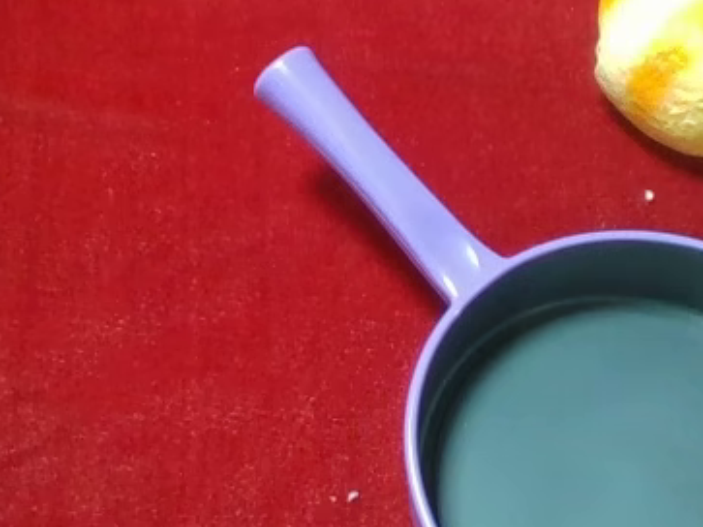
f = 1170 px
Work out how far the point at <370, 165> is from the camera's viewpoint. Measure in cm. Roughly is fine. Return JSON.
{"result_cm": 38}
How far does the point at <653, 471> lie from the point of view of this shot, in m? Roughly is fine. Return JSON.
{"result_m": 0.38}
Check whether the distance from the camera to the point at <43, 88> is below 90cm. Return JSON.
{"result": true}
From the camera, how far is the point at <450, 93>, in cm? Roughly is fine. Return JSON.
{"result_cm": 45}
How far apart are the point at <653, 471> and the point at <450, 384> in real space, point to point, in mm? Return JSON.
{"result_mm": 67}
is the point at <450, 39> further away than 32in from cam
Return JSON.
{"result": false}
